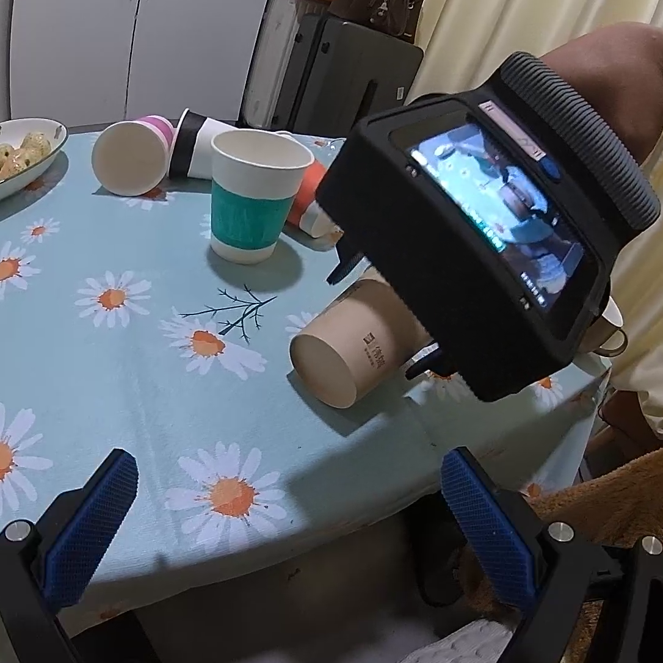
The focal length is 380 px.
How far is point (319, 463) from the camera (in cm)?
20.9
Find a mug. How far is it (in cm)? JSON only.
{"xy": [607, 330], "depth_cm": 30.8}
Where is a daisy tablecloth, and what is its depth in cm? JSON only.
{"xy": [58, 330], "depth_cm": 21.4}
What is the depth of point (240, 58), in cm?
122.1
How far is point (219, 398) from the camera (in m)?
0.219
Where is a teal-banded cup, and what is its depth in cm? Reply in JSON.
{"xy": [256, 196], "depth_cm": 24.3}
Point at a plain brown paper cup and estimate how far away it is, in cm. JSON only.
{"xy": [354, 350], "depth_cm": 20.0}
